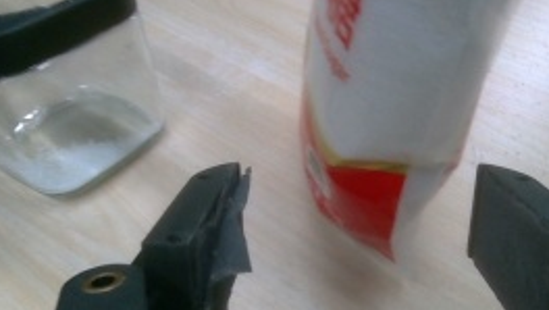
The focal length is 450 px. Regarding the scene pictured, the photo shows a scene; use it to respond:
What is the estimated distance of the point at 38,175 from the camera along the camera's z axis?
220mm

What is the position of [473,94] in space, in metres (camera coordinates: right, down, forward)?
(0.055, -0.017, 0.120)

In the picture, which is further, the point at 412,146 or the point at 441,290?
the point at 441,290

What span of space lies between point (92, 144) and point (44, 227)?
0.139ft

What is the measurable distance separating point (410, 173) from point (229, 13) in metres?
0.24

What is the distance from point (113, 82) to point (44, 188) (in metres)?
0.06

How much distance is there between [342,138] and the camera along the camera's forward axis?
5.72 inches

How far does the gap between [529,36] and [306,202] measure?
214 mm

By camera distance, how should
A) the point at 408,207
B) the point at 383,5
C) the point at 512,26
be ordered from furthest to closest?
the point at 512,26 → the point at 408,207 → the point at 383,5

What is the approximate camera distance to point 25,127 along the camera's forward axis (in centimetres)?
19.5

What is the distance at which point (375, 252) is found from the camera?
0.19m

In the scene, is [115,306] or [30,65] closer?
[115,306]

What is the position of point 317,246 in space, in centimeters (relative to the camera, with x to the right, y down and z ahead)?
(1.9, 4.0, 19.4)

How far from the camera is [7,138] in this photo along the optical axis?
0.20 meters

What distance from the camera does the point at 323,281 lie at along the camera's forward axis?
0.18m

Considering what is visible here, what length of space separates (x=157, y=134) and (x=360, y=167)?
134 mm

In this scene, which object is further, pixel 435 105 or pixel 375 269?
pixel 375 269

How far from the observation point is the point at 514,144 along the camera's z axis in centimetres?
22.9

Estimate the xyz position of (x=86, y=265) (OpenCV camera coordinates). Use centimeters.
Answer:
(-7.8, 4.6, 19.5)

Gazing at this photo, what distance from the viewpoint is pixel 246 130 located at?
0.814 ft

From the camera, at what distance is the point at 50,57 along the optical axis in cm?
17.3

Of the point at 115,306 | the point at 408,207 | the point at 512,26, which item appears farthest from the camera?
the point at 512,26
